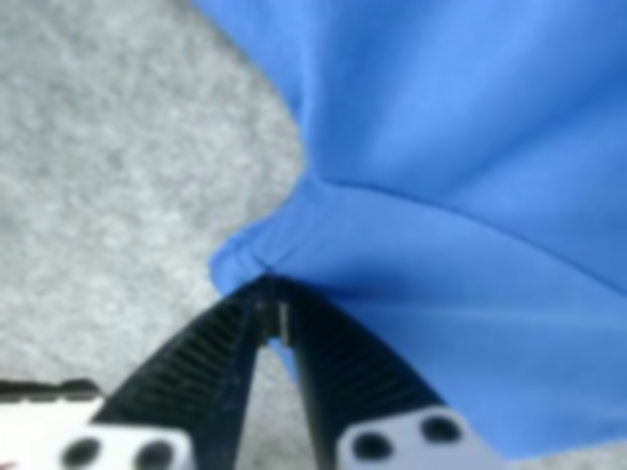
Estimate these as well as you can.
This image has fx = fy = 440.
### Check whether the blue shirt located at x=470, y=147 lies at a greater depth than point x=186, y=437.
Yes

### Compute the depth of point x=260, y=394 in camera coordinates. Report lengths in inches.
~5.9 inches

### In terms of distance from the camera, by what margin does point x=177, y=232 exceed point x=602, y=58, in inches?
~1.4 inches

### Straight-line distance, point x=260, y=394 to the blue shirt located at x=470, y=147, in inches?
~4.1 inches

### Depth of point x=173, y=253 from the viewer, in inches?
~4.8 inches

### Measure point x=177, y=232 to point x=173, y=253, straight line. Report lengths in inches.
~0.3 inches

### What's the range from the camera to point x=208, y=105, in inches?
~3.8 inches

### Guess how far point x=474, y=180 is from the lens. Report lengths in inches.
~4.0 inches

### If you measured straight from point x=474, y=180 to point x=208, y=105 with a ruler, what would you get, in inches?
~2.4 inches

